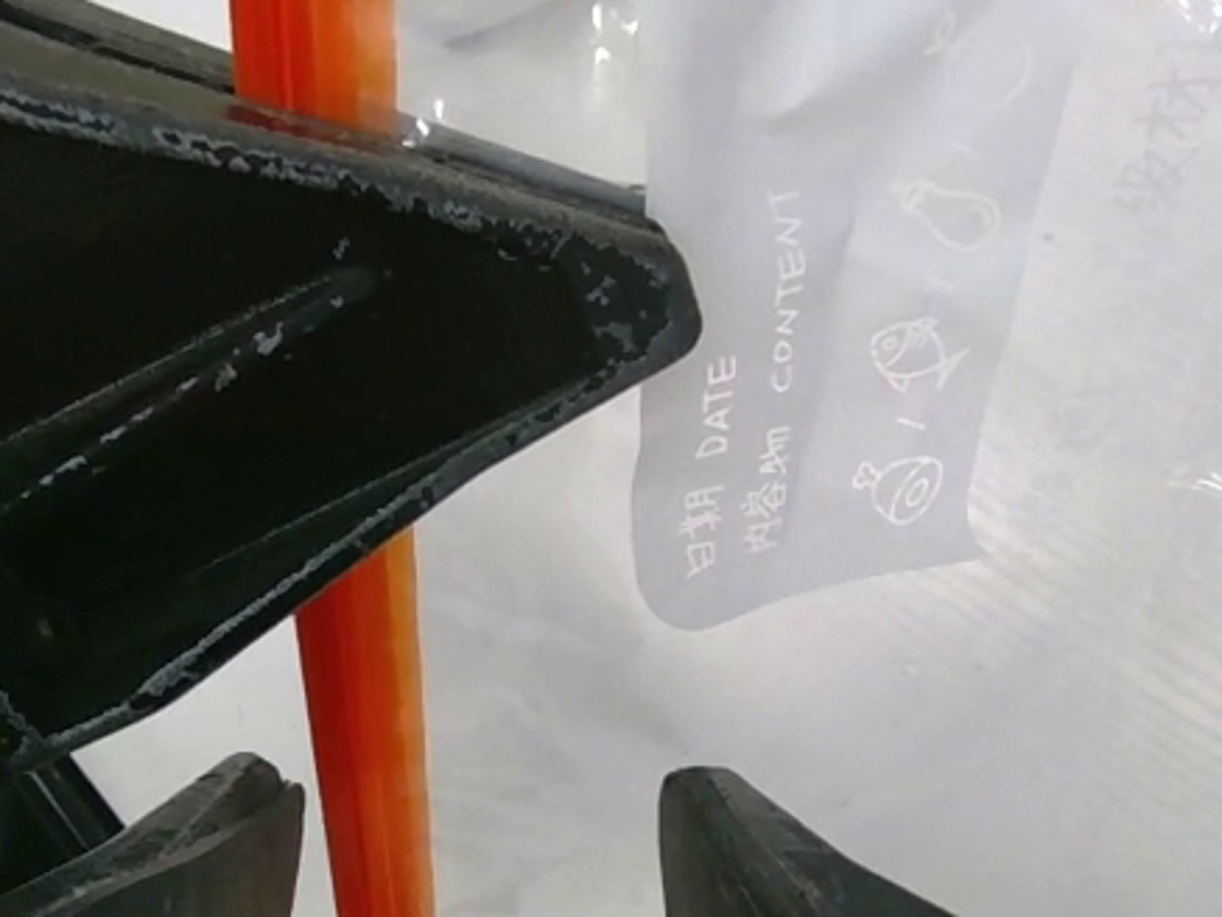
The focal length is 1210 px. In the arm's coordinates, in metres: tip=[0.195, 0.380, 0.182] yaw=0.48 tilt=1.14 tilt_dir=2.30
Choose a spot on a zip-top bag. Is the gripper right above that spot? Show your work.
Zip-top bag: at (1108, 535)
Going straight down, the gripper lands at: (812, 842)
Offset right in the image ≈ 0.073 m
Offset up in the image ≈ 0.071 m
Image right, in the arm's axes = (cos(yaw), sin(yaw)) = (cos(0.48), sin(0.48)) = (0.887, 0.462)
Image up, in the arm's axes = (-sin(yaw), cos(yaw)) = (-0.462, 0.887)
Move = offset right × image right + offset up × image up = 0.073 × (0.887, 0.462) + 0.071 × (-0.462, 0.887) = (0.032, 0.097) m
Target = tip + move = (0.195, 0.380) + (0.032, 0.097) = (0.227, 0.477) m
Length of the move = √(0.032² + 0.097²) = 0.102 m
Lined up (within 0.02 m)? 0.102 ≥ 0.02, so no
